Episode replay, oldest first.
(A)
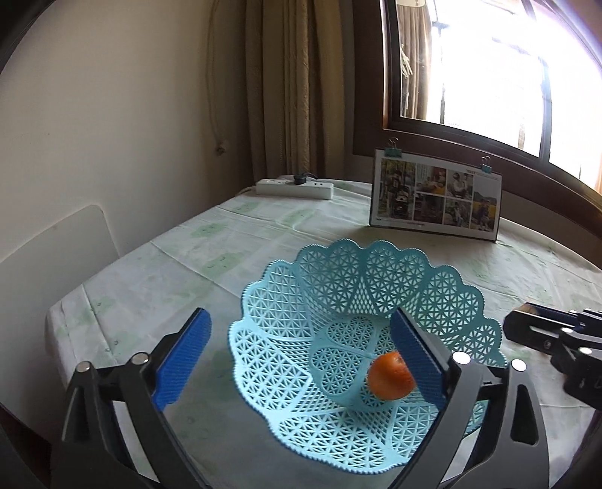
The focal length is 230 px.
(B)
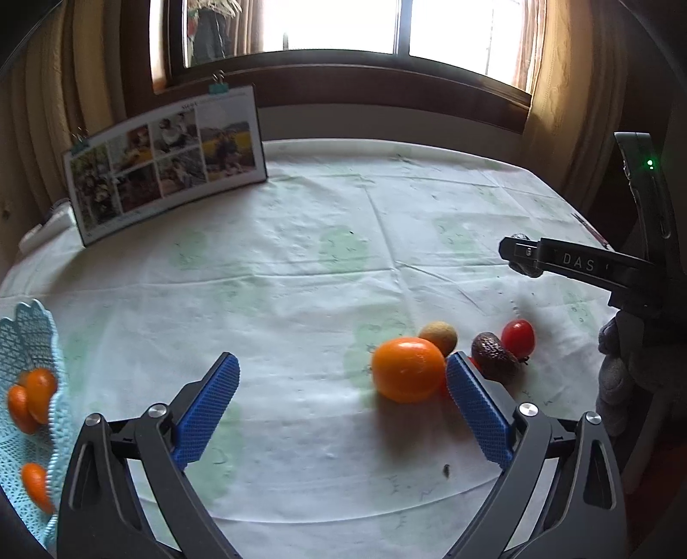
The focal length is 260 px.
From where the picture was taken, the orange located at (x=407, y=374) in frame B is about 12.6 cm away.
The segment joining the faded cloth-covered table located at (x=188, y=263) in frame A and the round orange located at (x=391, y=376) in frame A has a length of 29.5 cm.
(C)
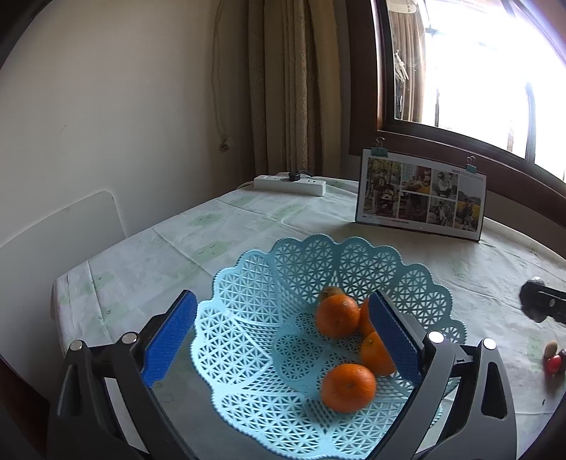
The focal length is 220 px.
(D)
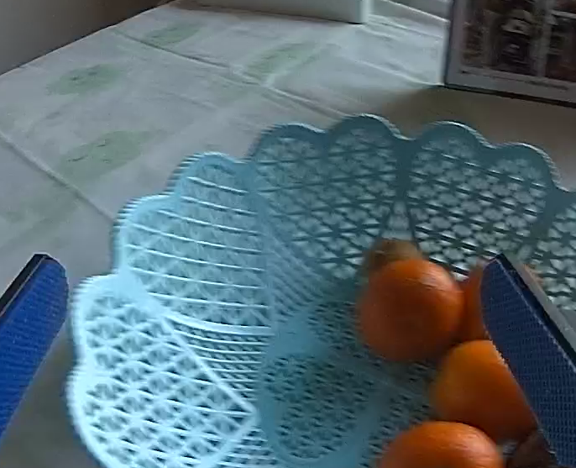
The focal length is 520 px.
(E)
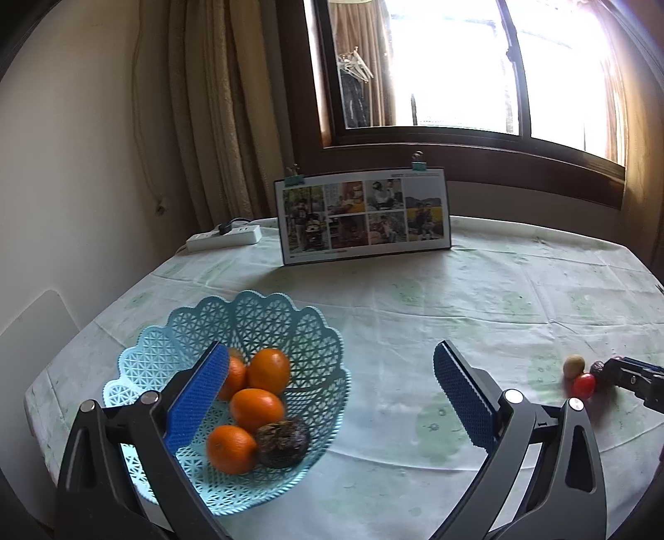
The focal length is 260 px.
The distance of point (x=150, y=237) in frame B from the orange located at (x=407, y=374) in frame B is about 30.2 cm.
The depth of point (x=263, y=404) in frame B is 13.8 cm.
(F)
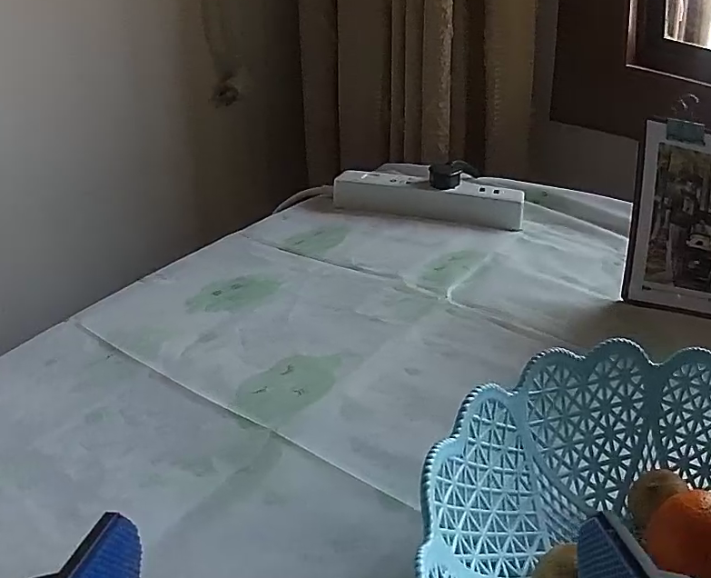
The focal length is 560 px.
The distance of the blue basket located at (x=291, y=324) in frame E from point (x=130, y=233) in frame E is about 76.1 cm.
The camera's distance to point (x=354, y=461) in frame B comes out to 11.8 cm.
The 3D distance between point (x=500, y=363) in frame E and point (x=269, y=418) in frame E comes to 21.6 cm.
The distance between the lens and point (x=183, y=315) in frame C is 9.3 cm.
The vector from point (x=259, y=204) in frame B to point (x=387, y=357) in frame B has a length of 23.8 cm.
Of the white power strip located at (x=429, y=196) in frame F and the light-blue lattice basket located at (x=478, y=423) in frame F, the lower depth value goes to the light-blue lattice basket.
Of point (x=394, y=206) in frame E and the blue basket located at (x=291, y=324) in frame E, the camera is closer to the blue basket located at (x=291, y=324) in frame E.
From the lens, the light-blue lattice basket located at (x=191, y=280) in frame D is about 20.7 cm away.
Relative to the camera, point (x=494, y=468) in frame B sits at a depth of 10.8 cm.
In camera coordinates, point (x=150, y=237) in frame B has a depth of 24.9 cm.
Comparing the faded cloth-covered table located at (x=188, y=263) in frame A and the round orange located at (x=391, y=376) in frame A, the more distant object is the faded cloth-covered table.
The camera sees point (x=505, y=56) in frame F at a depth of 76.2 cm.
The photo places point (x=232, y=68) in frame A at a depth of 66.3 cm.
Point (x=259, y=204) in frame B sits 29.2 cm from the camera.
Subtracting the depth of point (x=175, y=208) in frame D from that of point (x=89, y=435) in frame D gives -8.0 cm.
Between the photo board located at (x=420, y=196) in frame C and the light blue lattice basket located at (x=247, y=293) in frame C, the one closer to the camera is the light blue lattice basket.
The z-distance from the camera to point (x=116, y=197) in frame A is 50.3 cm.
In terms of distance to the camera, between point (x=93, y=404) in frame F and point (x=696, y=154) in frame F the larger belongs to point (x=696, y=154) in frame F.
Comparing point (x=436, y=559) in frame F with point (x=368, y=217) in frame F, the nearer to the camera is point (x=436, y=559) in frame F.
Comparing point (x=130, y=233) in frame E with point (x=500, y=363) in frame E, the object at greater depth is point (x=130, y=233) in frame E.
